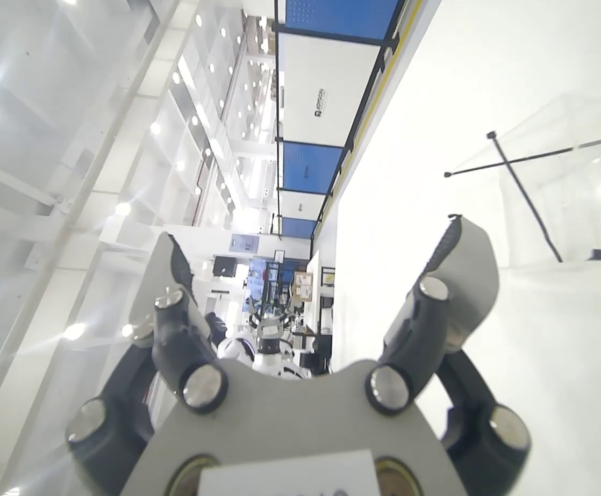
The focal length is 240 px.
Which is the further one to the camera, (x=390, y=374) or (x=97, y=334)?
(x=97, y=334)

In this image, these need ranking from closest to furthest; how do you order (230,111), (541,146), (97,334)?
1. (541,146)
2. (97,334)
3. (230,111)

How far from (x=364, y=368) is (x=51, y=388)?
14.779 feet

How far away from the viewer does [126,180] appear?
3173 millimetres

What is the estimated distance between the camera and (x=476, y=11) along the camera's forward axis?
0.716 feet

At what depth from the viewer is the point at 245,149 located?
484.3cm

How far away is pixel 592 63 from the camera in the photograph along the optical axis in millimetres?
120

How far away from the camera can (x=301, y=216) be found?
13.656 ft

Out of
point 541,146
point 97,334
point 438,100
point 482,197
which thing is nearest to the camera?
point 541,146

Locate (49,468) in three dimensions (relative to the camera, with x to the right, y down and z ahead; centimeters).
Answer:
(-293.5, 255.6, 334.9)

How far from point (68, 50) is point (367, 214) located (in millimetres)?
3971

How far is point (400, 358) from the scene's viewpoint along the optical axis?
0.220ft

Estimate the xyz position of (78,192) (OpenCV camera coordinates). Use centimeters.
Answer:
(-268.3, -70.8, 305.3)

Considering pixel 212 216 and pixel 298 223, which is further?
pixel 212 216

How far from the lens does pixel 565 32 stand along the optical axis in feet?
0.433

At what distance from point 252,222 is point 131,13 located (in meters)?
3.627

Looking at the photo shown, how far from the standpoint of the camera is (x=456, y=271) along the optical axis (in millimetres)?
80

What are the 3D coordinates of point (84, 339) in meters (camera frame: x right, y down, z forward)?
(-2.802, 1.148, 3.539)

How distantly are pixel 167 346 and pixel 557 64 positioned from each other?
0.275 metres

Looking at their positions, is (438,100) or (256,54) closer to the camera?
(438,100)

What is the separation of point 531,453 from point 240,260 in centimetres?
496.6

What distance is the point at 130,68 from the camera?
315.3 cm

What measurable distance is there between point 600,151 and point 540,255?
7.4 centimetres
